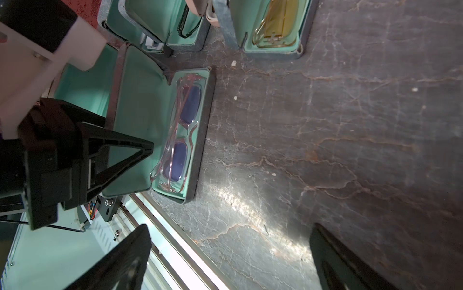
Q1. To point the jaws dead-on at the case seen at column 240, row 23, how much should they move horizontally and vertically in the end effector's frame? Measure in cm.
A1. 1.0 to the right and 11.5 up

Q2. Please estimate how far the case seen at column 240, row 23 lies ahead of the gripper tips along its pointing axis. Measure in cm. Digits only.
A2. 13.7

